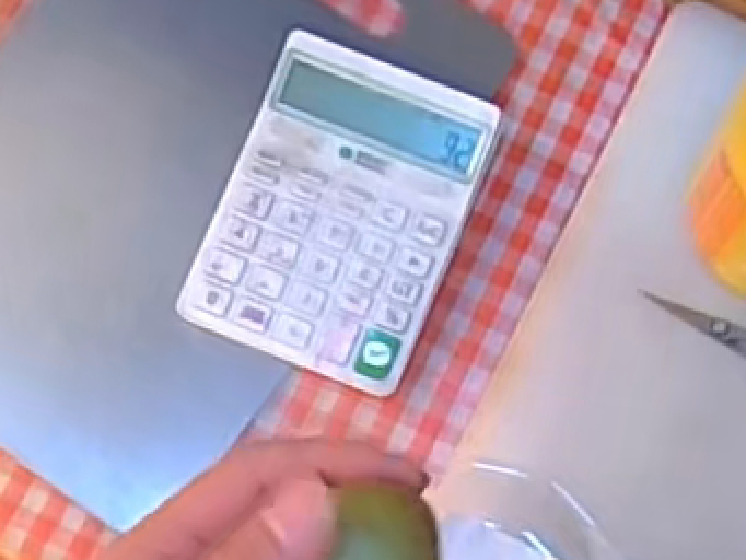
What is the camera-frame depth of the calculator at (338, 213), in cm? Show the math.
Edge pixels: (401, 66), (280, 361)
True size across the line of sight ≈ 16.6 cm
Size in the image = √((401 − 280)² + (361 − 66)²) = 319 px
Focal length ≈ 1250 px
Depth = focal length × true size / size in the image = 1250 × 16.6 / 319 = 65.0 cm
